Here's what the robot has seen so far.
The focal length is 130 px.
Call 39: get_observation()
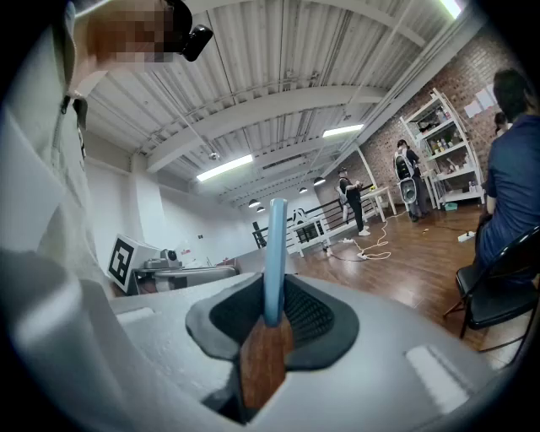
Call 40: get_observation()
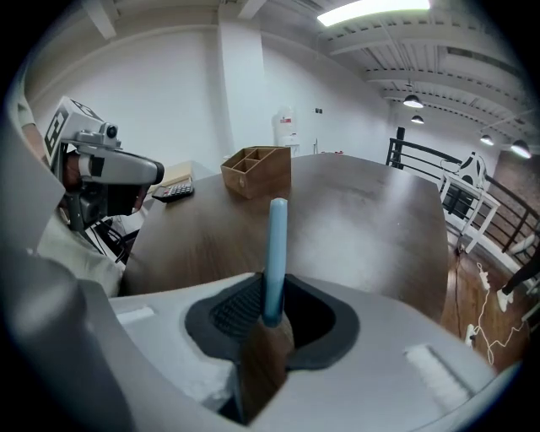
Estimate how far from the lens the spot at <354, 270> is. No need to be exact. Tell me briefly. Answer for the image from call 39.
1.5 m or so.
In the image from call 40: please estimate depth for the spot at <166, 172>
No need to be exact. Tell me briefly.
I'd estimate 0.9 m.
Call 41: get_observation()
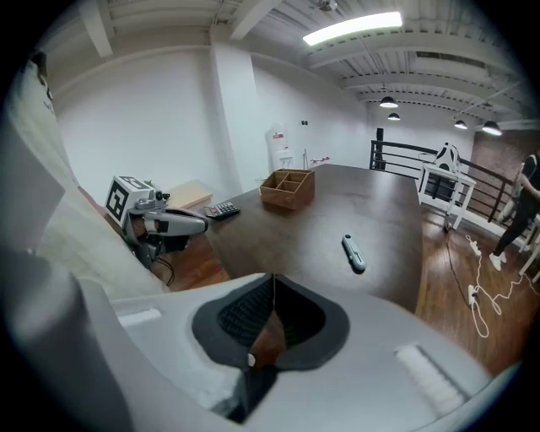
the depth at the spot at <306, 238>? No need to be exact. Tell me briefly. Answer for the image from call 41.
Maybe 0.3 m.
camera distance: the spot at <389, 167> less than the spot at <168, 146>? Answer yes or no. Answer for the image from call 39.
no
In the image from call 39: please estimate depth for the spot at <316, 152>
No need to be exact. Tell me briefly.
The camera is 4.2 m from the spot at <316, 152>.
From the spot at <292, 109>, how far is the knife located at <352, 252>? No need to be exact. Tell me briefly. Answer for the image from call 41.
Roughly 2.8 m in a straight line.
